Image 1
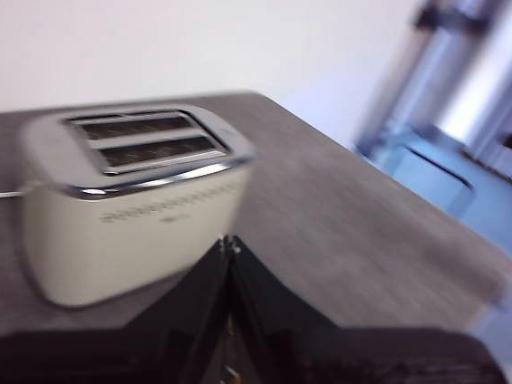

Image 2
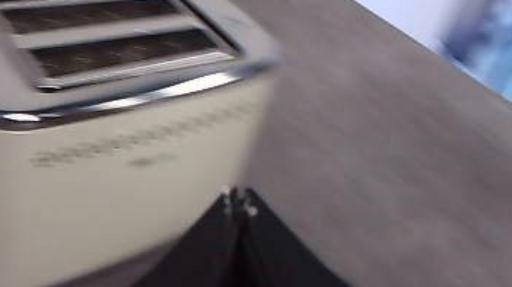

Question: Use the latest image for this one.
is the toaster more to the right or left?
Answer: Left

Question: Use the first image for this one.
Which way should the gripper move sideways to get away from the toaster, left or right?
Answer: Right

